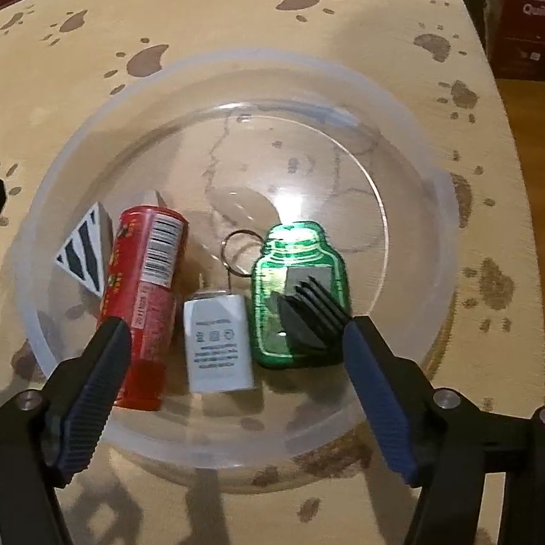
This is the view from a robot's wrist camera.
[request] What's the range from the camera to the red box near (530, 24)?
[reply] 33.5 inches
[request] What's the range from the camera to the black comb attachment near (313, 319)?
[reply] 5.7 inches
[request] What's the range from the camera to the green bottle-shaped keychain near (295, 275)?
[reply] 6.5 inches
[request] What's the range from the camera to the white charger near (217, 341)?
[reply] 6.3 inches
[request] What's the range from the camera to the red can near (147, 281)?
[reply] 6.3 inches
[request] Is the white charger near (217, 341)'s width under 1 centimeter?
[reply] no
